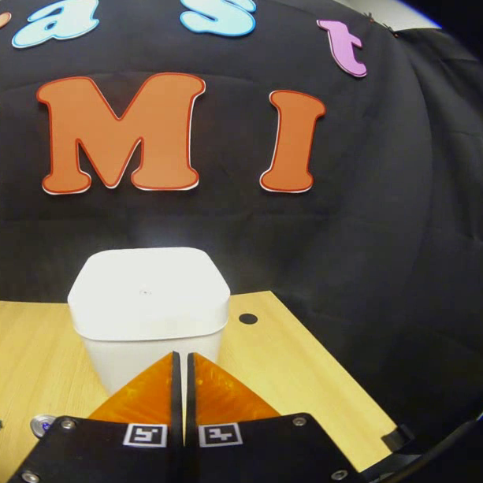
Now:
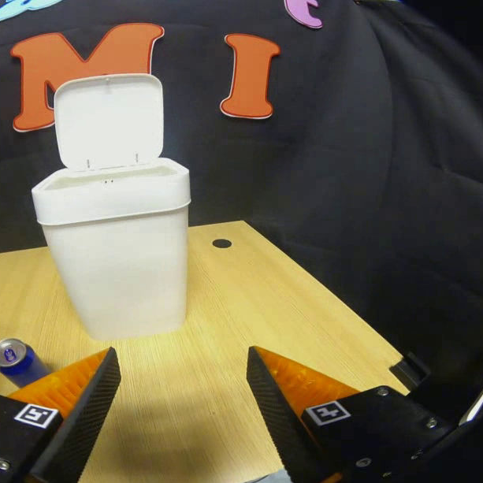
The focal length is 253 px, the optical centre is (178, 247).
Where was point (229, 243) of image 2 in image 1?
[255, 318]
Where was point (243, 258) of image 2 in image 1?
[267, 336]
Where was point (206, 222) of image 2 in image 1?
[235, 293]
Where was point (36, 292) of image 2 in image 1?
[62, 355]
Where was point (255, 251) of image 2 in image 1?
[279, 328]
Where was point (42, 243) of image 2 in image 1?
[67, 301]
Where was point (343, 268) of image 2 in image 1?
[363, 337]
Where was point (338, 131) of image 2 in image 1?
[374, 202]
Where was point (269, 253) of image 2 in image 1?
[293, 329]
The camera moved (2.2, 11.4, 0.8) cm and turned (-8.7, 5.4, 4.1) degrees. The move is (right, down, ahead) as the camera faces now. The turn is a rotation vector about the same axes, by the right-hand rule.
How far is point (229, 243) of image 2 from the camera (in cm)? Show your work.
Match in image 1: (255, 318)
Lens distortion: too large to triangulate
Depth by eye ~ 69.1 cm
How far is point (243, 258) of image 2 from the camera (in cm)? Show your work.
Match in image 1: (267, 336)
Lens distortion: too large to triangulate
Depth by eye ~ 61.3 cm
